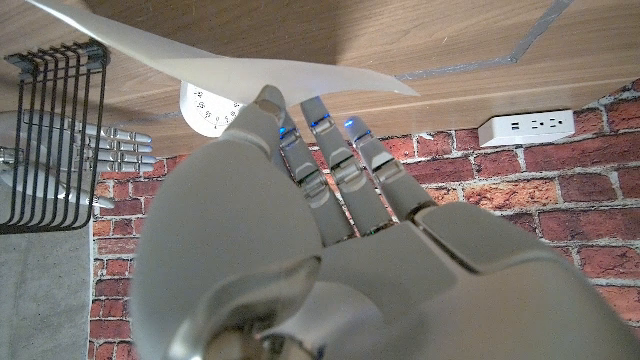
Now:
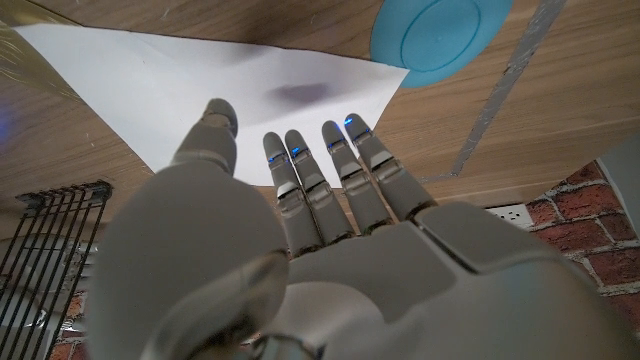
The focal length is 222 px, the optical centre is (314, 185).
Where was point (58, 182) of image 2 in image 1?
[44, 39]
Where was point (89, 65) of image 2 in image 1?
out of view
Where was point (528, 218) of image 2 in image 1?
[571, 126]
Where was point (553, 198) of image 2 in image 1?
[606, 106]
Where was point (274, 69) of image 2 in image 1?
out of view
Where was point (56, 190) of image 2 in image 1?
[46, 51]
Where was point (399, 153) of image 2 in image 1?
[458, 18]
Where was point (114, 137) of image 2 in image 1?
out of view
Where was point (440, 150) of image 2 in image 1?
[512, 16]
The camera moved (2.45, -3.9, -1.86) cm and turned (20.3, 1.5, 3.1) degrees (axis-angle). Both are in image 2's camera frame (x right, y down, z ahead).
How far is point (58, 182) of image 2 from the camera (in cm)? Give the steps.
Same point in image 1: (44, 39)
Lens distortion: small, but non-square pixels can throw off triangulation
Estimated depth ~ 30.8 cm
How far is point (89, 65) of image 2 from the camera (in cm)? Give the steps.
Same point in image 1: out of view, so can't triangulate
Estimated depth ~ 17.6 cm
